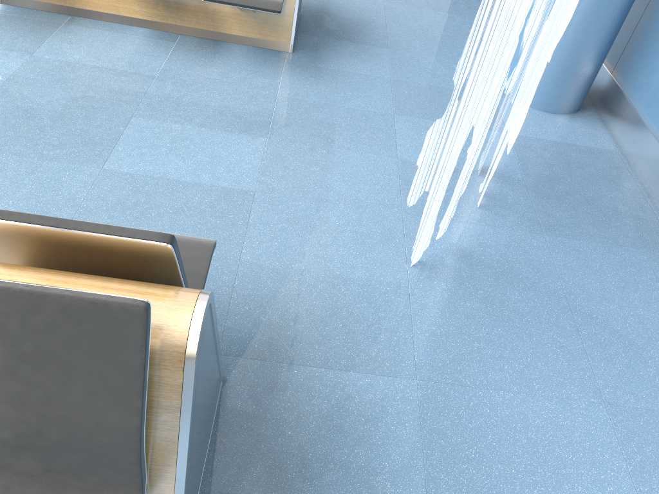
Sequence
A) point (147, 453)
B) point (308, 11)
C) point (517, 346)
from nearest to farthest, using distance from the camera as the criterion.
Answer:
point (147, 453) < point (517, 346) < point (308, 11)

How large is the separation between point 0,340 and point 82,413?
0.21 metres

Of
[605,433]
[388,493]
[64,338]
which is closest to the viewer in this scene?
[64,338]

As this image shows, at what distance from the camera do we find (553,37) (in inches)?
91.9

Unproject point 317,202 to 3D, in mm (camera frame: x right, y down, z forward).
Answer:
(-59, -217, 2805)

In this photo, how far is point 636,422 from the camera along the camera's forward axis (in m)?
2.14

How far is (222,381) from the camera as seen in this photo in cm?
199

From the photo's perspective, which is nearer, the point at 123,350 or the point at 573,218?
the point at 123,350

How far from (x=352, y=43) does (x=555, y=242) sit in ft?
7.44

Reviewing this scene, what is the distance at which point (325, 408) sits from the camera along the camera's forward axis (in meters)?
1.98

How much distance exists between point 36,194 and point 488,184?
2131mm

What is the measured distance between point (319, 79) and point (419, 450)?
8.52 feet

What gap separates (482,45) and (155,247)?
1.25 m

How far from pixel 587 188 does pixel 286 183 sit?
1757mm

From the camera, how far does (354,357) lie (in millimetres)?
2155

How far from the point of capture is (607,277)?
2737mm

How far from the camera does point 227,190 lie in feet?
9.07

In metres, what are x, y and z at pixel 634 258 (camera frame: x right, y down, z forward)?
(1.54, 0.06, 2.88)

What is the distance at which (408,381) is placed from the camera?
212cm

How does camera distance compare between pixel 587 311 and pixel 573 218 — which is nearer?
pixel 587 311

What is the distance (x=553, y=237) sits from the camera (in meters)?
2.91

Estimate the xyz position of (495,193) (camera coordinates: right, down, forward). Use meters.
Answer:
(0.90, -0.29, 3.11)

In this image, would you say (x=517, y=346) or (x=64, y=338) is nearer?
(x=64, y=338)
